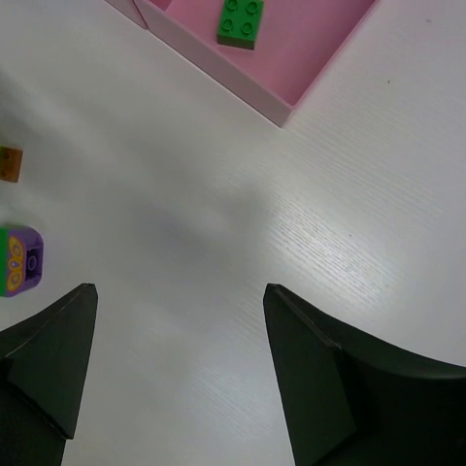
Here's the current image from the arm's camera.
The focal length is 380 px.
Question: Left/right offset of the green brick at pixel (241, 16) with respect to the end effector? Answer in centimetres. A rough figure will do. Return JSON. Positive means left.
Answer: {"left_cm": -5}

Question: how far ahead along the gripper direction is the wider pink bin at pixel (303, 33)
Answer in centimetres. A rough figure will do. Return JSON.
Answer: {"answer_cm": 25}

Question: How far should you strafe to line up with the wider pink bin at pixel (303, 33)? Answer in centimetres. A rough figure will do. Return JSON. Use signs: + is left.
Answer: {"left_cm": -10}

